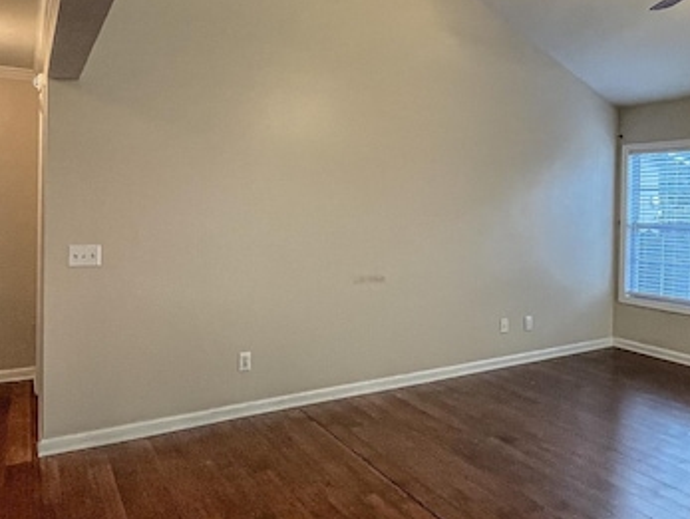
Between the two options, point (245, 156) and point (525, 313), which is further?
point (525, 313)

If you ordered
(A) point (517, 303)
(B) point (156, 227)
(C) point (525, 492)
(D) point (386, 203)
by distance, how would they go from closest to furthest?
(C) point (525, 492) → (B) point (156, 227) → (D) point (386, 203) → (A) point (517, 303)

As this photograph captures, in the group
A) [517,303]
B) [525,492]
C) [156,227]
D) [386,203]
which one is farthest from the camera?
[517,303]

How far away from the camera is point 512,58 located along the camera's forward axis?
493cm

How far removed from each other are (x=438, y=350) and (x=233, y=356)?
5.75 ft

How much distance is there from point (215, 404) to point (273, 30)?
98.3 inches

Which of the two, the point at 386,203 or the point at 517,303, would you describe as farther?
the point at 517,303

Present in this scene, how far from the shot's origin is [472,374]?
16.0 feet

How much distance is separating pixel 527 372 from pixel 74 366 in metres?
3.53

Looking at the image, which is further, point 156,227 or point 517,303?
point 517,303

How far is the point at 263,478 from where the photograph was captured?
3.10 meters

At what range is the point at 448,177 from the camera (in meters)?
4.67

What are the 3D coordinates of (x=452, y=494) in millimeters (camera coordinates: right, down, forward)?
(543, 1180, 2942)

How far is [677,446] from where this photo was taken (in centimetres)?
351

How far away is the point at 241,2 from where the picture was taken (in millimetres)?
3661

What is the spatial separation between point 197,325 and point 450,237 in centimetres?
215

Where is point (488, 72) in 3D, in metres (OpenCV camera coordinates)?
(1.21, -1.58, 4.81)

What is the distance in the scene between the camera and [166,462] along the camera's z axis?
3273 mm

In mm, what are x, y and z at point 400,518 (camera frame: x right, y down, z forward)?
(260, 1196, 2712)

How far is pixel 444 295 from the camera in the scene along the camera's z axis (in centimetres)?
474

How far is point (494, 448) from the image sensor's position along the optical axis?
348cm

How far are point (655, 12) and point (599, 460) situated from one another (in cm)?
298

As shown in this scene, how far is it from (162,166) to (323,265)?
1.29m
